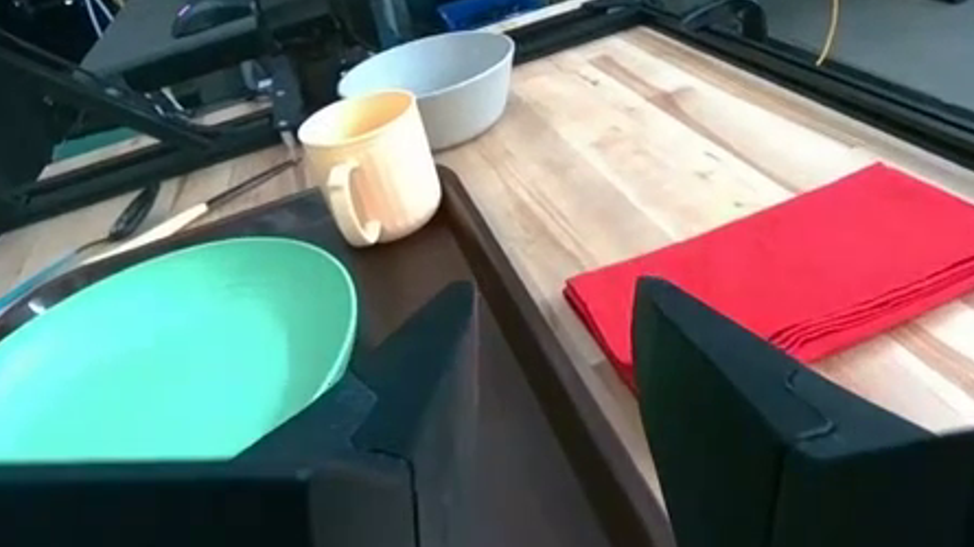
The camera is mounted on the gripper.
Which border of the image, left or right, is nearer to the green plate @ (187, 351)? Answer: left
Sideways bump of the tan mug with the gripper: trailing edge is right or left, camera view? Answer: right
